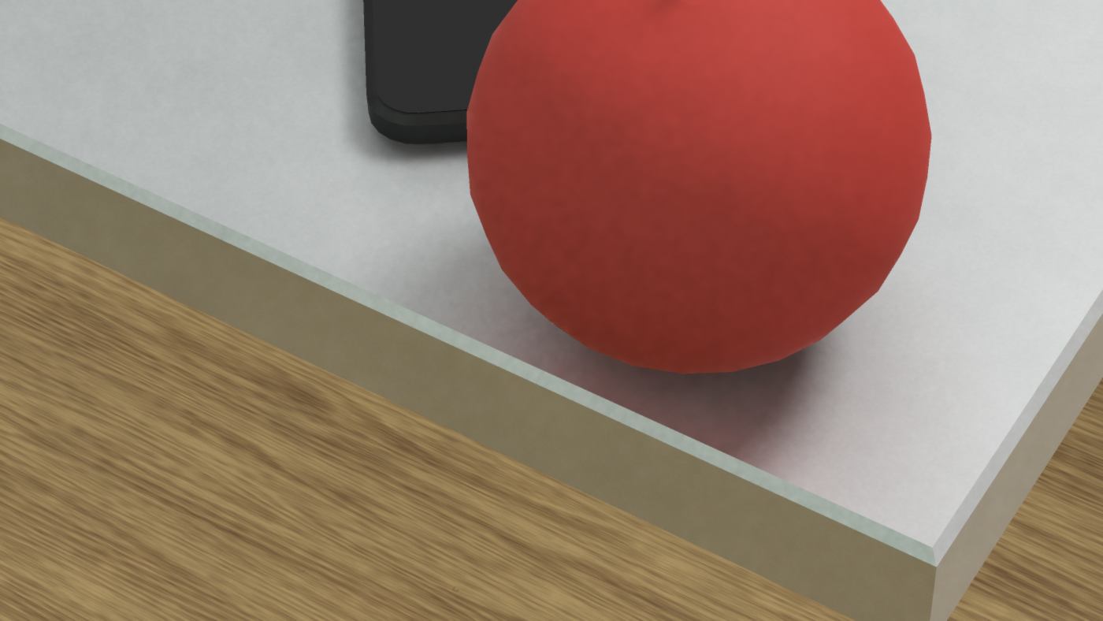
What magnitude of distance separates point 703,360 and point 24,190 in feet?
0.543

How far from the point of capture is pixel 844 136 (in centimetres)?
44.3

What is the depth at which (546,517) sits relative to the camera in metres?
1.645

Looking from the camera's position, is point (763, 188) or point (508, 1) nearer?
point (763, 188)

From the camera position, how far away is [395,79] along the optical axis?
0.536m

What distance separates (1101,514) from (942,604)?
1.187 meters

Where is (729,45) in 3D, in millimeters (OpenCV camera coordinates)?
(30, -44, 441)

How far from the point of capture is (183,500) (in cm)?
166.2

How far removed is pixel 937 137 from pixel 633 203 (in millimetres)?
113

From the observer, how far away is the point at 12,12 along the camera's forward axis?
566mm

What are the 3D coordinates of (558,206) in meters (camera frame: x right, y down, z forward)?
(0.001, -0.017, 0.447)

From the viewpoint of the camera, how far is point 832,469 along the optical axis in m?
0.475

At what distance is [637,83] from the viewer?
1.444 feet

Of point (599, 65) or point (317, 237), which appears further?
point (317, 237)

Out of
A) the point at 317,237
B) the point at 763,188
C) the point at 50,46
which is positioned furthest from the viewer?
the point at 50,46

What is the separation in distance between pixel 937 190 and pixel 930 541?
8.7 cm

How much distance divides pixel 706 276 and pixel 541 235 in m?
0.030

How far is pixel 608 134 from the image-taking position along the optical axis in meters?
0.440

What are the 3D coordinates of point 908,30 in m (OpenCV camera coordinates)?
(0.074, -0.058, 0.553)

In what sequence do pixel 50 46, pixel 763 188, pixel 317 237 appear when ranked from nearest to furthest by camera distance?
1. pixel 763 188
2. pixel 317 237
3. pixel 50 46

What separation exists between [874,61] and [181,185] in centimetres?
15.1

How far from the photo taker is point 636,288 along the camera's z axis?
0.448 meters
